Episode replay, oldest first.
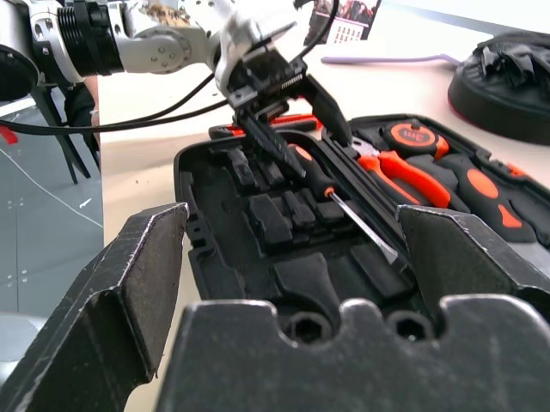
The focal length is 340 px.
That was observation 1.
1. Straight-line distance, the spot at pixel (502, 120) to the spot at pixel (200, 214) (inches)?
approximately 15.8 inches
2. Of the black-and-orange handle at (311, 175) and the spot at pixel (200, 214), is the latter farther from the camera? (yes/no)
no
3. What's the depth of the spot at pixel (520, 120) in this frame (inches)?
approximately 16.3 inches
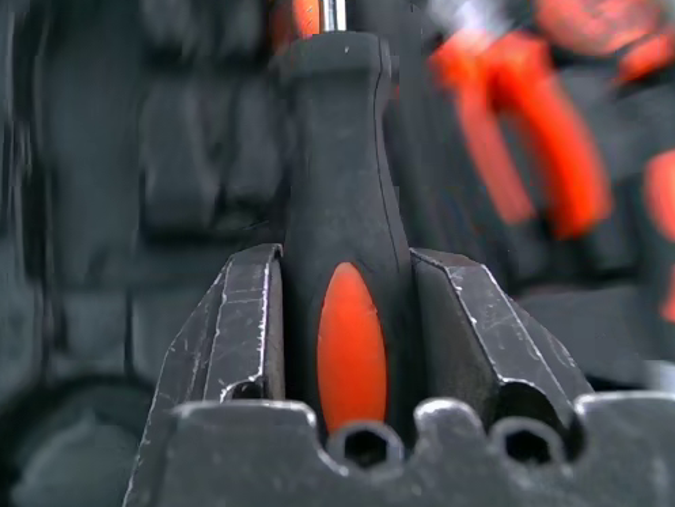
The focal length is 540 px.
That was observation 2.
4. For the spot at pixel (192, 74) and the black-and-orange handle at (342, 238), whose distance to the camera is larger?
the spot at pixel (192, 74)
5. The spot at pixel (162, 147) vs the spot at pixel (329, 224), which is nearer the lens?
the spot at pixel (329, 224)
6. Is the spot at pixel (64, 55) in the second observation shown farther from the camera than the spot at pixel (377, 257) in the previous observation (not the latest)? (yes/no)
no
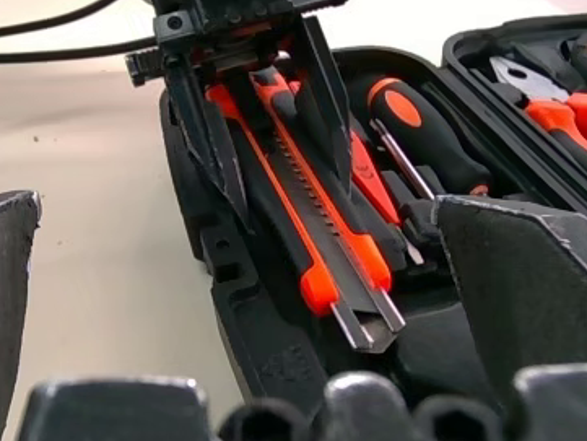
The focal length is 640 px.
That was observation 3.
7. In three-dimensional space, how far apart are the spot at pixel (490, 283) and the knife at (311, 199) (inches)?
approximately 5.5 inches
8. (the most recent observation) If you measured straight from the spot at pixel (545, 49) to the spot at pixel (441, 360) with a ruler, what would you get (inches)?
approximately 9.0 inches
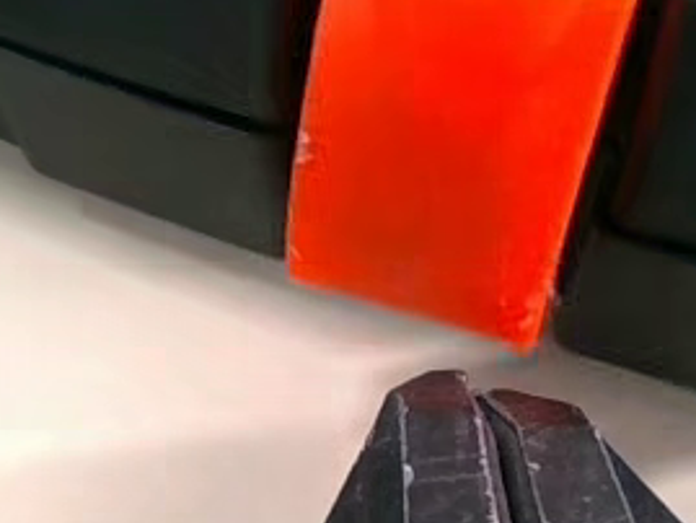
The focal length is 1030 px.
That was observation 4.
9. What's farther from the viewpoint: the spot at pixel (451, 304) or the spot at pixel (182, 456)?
the spot at pixel (182, 456)
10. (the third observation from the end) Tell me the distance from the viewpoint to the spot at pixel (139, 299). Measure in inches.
approximately 6.0 inches
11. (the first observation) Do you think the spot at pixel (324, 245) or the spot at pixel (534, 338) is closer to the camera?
the spot at pixel (534, 338)
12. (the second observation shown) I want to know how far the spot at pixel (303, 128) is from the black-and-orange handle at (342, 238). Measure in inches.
approximately 0.9 inches
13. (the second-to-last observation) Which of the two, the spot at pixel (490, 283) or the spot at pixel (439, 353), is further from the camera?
the spot at pixel (439, 353)
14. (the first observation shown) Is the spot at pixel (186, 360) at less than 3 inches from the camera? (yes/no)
yes
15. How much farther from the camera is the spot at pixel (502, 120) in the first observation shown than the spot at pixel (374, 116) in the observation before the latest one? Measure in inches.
4.8 inches
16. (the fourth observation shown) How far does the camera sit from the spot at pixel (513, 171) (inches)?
approximately 3.6 inches
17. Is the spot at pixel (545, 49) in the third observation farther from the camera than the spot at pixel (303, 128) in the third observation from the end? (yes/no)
yes
